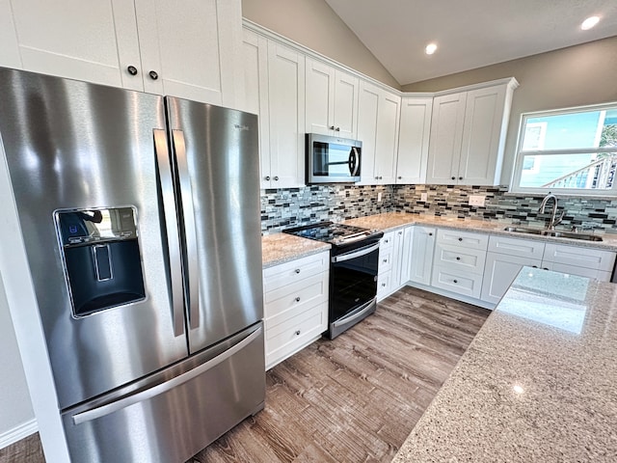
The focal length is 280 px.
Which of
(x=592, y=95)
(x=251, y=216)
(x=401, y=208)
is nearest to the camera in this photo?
(x=251, y=216)

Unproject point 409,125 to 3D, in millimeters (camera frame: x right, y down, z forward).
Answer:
(1279, -1340, 3494)

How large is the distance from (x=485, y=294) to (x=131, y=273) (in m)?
3.35

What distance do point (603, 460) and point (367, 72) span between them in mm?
3567

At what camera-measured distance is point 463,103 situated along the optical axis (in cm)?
319

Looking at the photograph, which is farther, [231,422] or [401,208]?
[401,208]

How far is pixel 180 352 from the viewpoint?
129cm

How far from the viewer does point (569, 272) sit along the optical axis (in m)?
2.52

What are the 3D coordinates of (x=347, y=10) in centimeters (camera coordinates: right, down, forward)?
(39, -219, 272)

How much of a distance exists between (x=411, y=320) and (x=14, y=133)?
3.06 m

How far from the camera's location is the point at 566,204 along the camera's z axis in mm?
2891

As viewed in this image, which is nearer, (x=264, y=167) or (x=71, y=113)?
(x=71, y=113)

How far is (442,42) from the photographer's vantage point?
293cm

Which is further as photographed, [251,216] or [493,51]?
[493,51]

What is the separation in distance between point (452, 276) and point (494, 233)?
0.67m

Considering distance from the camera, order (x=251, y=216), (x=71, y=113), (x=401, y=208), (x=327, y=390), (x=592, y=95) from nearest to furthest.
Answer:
(x=71, y=113) < (x=251, y=216) < (x=327, y=390) < (x=592, y=95) < (x=401, y=208)

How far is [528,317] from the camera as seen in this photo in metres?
1.07

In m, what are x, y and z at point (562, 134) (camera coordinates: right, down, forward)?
(2.71, -1.03, 2.93)

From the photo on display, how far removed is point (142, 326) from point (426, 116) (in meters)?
3.67

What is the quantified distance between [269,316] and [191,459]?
2.79 feet

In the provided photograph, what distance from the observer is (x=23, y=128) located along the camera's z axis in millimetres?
844

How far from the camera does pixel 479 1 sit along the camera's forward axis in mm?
2354

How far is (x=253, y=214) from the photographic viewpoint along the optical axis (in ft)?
4.86
